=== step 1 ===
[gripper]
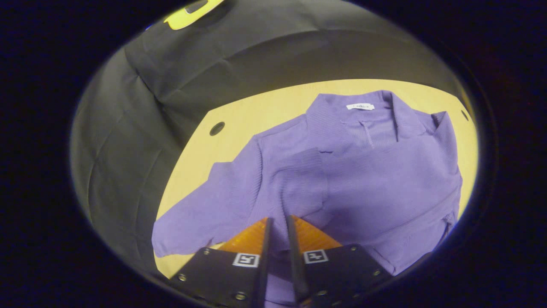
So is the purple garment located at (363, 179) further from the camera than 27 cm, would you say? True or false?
false
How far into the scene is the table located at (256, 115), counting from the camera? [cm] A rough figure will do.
Around 32 cm.
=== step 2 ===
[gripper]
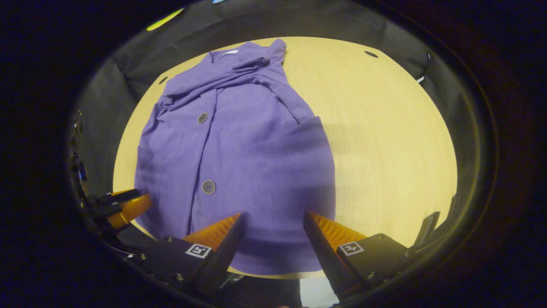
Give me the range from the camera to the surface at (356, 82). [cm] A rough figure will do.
The surface at (356, 82) sits about 20 cm away.
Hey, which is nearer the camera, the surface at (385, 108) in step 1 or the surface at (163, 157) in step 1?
The surface at (385, 108) in step 1 is closer to the camera.
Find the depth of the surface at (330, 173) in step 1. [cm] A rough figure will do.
16 cm, roughly.
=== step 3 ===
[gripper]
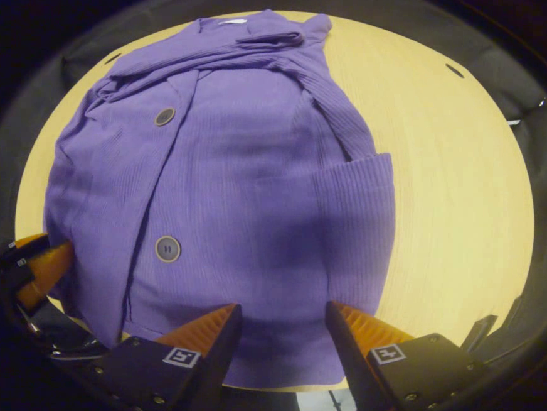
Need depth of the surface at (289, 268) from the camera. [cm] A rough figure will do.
Its depth is about 13 cm.
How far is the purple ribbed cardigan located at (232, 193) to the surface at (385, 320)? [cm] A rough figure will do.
I'd say 17 cm.
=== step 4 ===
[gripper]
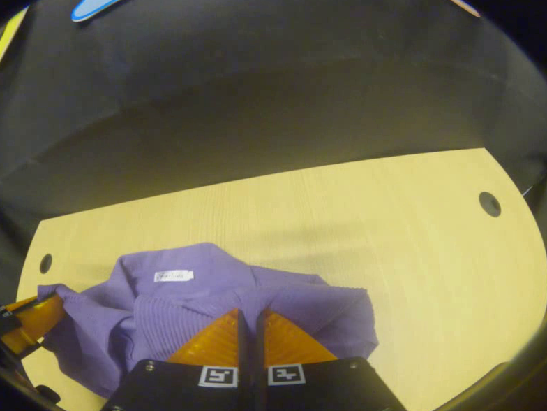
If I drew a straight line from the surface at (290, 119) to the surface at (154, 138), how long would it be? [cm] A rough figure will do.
The distance is about 20 cm.
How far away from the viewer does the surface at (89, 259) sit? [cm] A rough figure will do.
29 cm.
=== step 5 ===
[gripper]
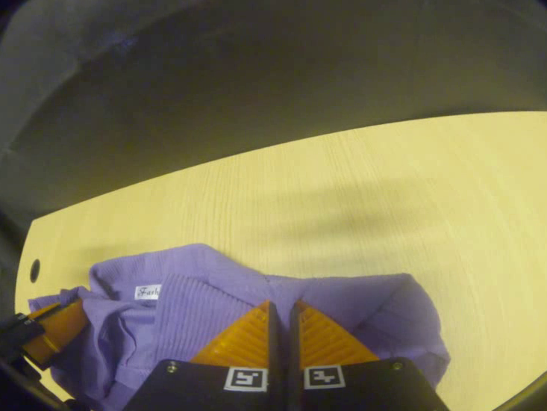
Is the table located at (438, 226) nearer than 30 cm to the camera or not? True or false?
true
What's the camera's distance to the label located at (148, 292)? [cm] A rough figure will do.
18 cm, roughly.
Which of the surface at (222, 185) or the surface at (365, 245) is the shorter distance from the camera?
The surface at (365, 245) is in front.
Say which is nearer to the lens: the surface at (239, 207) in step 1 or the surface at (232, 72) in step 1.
It's the surface at (239, 207) in step 1.
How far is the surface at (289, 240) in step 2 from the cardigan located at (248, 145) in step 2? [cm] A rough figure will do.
I'd say 14 cm.
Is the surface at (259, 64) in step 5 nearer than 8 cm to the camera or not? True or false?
false
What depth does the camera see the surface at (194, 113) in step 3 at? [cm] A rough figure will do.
Somewhere near 15 cm.
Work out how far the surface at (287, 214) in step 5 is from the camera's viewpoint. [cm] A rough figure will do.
Approximately 21 cm.
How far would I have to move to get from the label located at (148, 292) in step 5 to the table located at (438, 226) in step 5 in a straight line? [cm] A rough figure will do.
I get 26 cm.
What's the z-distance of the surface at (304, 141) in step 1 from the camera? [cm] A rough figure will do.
Roughly 20 cm.
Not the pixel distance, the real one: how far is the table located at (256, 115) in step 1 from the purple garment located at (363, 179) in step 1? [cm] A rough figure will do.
Looks like 27 cm.
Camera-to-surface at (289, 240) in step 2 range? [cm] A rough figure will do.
About 13 cm.
